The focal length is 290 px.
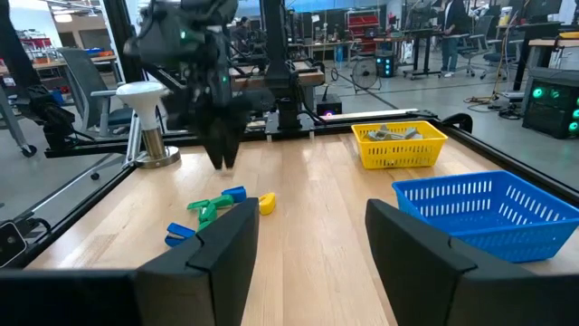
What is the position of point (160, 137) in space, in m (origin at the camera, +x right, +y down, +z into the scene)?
(-0.287, -0.060, 0.651)

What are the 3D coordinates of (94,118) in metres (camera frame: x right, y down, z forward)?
(-1.271, -0.299, 1.896)

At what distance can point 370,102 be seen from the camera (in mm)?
3292

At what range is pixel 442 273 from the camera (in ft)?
0.202

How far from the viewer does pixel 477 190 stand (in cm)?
39.5

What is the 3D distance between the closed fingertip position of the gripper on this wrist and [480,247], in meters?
0.271

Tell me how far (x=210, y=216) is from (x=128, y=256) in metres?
0.116

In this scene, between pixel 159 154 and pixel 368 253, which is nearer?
pixel 368 253

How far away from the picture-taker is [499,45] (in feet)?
12.560

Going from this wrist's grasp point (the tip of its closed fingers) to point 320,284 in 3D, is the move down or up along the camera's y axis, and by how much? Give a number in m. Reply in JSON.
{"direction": "down", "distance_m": 0.113}

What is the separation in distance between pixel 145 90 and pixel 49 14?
4019 mm

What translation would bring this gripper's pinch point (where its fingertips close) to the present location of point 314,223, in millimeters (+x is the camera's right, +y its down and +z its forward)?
(25, 66, 314)

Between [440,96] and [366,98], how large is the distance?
0.860 m

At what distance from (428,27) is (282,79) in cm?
403.6

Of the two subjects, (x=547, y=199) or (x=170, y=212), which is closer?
(x=547, y=199)

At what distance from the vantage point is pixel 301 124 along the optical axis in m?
0.767

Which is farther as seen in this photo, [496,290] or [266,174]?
[266,174]

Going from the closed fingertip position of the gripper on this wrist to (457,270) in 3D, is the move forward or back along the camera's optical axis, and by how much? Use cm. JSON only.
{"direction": "back", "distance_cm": 5.1}

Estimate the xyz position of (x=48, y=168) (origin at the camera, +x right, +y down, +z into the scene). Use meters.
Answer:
(-2.137, 0.042, 2.573)

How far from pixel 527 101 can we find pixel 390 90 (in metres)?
1.537

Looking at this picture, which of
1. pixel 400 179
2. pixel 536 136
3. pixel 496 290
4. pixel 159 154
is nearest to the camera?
pixel 496 290

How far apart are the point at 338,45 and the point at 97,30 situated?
9.963 ft

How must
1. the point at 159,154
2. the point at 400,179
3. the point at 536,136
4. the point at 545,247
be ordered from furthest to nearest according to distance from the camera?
the point at 536,136 → the point at 159,154 → the point at 400,179 → the point at 545,247

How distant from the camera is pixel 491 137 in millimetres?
2651

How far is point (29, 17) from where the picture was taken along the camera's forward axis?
3.224m

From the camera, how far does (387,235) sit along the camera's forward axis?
8.7cm

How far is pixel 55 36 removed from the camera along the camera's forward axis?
134.63 inches
